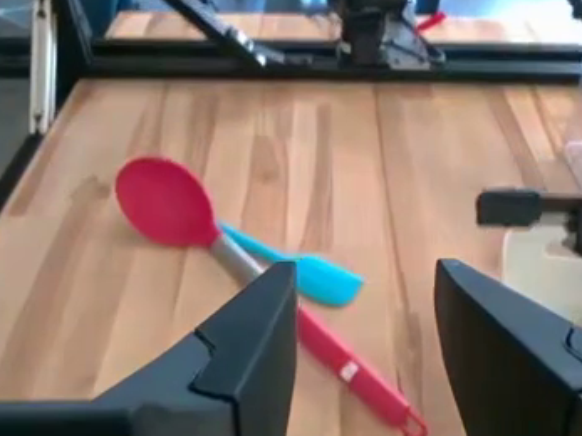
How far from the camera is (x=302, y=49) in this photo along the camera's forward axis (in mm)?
707

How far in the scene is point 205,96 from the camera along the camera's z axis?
0.664m

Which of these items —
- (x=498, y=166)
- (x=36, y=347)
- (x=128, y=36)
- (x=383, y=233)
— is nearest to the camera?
(x=36, y=347)

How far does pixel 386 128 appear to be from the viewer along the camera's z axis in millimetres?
613

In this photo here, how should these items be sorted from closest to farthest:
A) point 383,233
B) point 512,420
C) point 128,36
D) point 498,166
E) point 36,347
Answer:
point 512,420 → point 36,347 → point 383,233 → point 498,166 → point 128,36

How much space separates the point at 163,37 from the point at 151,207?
32.7cm

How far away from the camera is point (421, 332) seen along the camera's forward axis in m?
0.428

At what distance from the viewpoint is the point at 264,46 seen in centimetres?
71.1

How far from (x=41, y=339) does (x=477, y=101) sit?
52.5cm

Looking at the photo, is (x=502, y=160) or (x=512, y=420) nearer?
(x=512, y=420)

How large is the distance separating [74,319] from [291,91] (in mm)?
367

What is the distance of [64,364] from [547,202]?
1.153ft

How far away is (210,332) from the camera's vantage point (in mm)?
76

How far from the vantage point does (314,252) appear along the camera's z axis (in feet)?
1.604

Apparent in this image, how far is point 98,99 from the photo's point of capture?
660 millimetres

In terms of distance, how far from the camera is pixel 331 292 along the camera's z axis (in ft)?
1.485

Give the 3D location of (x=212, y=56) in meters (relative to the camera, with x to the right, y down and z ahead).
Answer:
(-0.100, -0.206, 0.694)

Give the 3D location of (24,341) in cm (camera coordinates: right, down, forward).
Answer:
(-20.3, 9.4, 43.1)

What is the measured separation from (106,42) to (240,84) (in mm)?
187

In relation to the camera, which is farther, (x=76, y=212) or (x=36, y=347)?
(x=76, y=212)

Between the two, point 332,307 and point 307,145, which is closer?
point 332,307

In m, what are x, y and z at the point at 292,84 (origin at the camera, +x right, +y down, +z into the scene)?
(0.003, -0.167, 0.680)

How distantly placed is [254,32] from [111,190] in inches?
13.06
